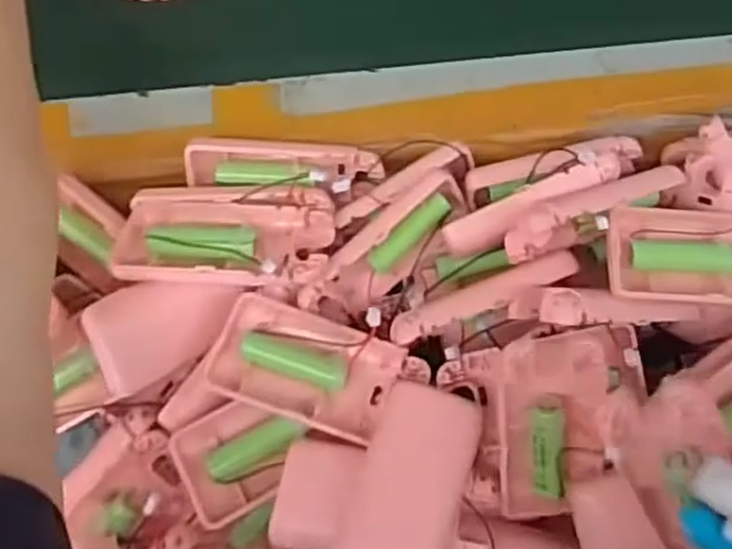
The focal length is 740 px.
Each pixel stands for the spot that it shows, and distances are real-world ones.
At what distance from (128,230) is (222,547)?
15.4cm

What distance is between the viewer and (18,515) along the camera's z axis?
0.252m

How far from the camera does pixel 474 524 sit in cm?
33.1

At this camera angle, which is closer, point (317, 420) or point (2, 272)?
point (2, 272)

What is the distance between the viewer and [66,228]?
393 mm

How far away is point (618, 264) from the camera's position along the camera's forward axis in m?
0.323

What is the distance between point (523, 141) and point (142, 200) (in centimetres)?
19.4

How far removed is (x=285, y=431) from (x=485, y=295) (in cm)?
11.1

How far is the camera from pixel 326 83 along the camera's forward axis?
1.300 ft

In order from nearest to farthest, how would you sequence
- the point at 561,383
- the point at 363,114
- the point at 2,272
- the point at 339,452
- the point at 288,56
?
the point at 2,272
the point at 561,383
the point at 339,452
the point at 363,114
the point at 288,56

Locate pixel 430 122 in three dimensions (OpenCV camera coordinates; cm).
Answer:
(3.5, -8.2, 39.3)

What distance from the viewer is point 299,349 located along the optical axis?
35.5 cm

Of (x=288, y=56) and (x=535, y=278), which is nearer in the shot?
(x=535, y=278)

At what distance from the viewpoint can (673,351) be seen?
1.251 ft

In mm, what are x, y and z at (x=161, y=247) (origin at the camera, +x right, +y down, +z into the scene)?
(-91, -14, 359)

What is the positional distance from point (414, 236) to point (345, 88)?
0.091 m

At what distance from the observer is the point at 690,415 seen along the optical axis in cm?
26.2

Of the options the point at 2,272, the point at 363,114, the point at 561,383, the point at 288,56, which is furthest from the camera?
the point at 288,56

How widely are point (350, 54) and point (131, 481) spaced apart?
381 mm

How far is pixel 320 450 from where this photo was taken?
1.120ft

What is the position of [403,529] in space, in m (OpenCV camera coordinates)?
(0.017, 0.098, 0.308)

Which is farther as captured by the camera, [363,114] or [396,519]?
[363,114]

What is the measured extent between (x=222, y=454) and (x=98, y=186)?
15.0 cm
